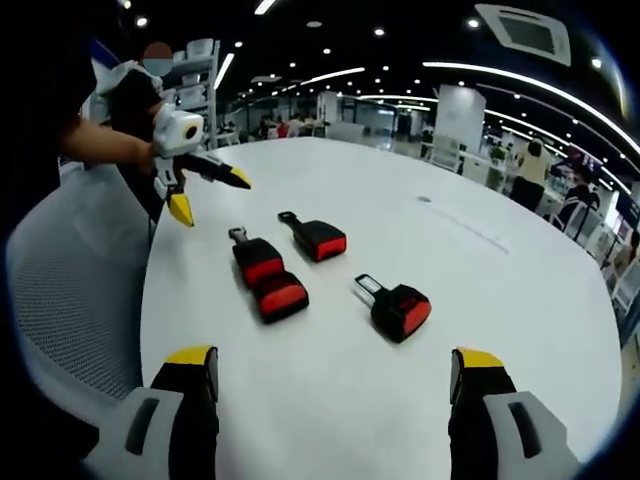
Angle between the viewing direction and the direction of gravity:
57°
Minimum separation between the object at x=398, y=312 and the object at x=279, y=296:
6 centimeters
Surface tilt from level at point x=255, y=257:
4°
